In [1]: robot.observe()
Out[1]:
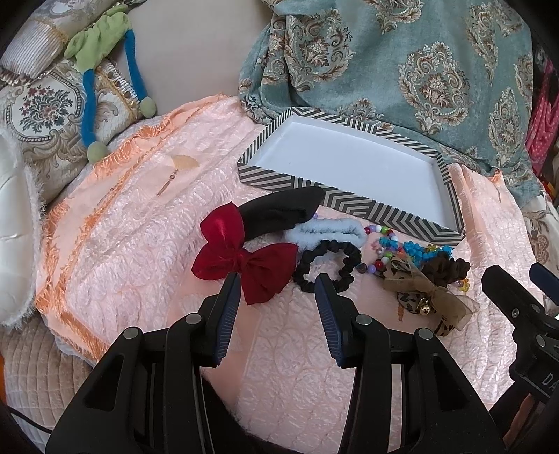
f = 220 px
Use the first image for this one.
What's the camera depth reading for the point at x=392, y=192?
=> Its depth is about 11.6 in.
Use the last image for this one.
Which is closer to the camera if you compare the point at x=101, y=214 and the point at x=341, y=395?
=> Closer: the point at x=341, y=395
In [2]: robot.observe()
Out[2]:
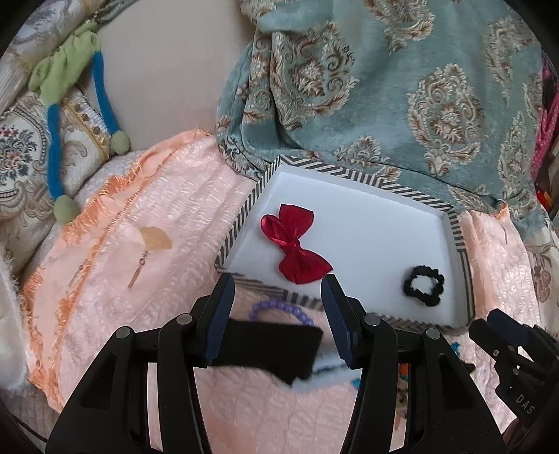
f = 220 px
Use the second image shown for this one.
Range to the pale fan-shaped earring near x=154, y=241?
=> The depth is 11.0 in.
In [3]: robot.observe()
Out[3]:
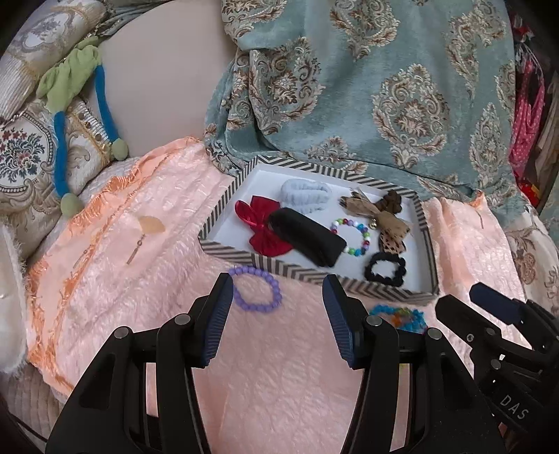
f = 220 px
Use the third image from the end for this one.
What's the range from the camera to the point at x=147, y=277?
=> Depth: 7.8 in.
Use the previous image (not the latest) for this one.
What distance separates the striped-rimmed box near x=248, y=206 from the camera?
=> 11.2 in from the camera.
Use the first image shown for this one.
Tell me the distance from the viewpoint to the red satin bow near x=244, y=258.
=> It's 7.8 in away.
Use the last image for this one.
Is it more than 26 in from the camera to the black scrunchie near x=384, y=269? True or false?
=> false
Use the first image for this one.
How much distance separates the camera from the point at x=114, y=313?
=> 6.9 in, roughly.
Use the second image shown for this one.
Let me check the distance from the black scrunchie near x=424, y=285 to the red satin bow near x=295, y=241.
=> roughly 7.5 in
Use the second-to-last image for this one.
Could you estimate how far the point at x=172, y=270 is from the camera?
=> Roughly 9.8 in.
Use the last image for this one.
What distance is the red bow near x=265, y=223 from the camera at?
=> 11.8 in, roughly.
